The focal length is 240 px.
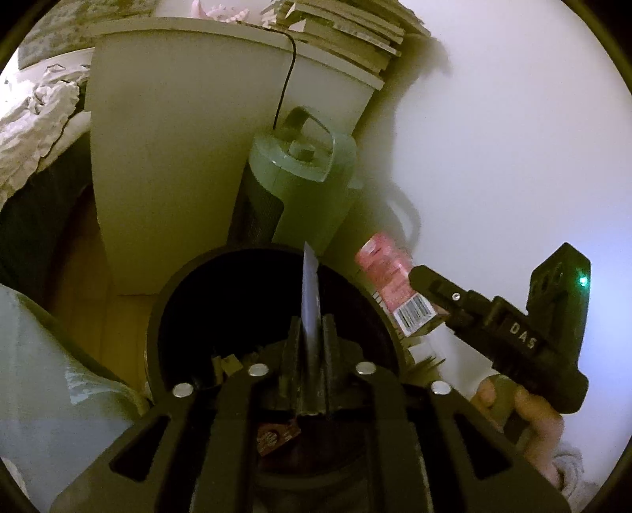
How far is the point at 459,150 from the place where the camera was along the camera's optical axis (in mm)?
320

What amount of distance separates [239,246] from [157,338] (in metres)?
0.15

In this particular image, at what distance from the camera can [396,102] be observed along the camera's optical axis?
41.9cm

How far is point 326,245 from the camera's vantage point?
0.45 meters

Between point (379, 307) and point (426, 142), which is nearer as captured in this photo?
point (379, 307)

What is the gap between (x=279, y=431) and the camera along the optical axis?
12.95 inches

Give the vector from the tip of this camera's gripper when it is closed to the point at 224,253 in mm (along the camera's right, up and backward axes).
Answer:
(-97, 46, -134)

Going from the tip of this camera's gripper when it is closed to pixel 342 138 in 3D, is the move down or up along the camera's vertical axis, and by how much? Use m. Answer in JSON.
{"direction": "up", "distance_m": 0.203}

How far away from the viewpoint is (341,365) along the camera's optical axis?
0.267 feet

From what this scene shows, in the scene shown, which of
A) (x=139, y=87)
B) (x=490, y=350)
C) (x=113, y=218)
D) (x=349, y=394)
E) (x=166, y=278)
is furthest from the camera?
(x=166, y=278)

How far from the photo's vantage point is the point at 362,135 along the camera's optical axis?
51.3 centimetres

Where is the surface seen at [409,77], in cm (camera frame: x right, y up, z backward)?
(21.2, 40.0, -37.6)

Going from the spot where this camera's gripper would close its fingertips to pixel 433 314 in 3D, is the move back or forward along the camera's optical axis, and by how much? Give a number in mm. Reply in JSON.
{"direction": "forward", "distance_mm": 31}

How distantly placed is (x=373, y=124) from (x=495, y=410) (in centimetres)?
56.5

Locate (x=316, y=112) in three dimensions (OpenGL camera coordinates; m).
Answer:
(0.010, 0.253, -0.350)

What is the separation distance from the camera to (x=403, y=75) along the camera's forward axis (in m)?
0.39

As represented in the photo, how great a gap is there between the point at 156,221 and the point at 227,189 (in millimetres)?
191

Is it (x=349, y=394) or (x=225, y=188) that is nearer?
(x=349, y=394)

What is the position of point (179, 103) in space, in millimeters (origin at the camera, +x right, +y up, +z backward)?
(-230, 281, -313)

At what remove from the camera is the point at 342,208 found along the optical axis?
37.0cm

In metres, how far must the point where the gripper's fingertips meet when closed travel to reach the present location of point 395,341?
0.20

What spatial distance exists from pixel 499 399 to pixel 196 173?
1.840ft

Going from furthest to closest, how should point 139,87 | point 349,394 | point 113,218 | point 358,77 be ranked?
1. point 113,218
2. point 358,77
3. point 139,87
4. point 349,394

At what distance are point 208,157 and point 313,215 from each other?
0.827ft

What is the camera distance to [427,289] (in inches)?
6.20

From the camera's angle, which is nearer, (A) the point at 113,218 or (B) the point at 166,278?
(A) the point at 113,218

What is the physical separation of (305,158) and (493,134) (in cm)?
30.4
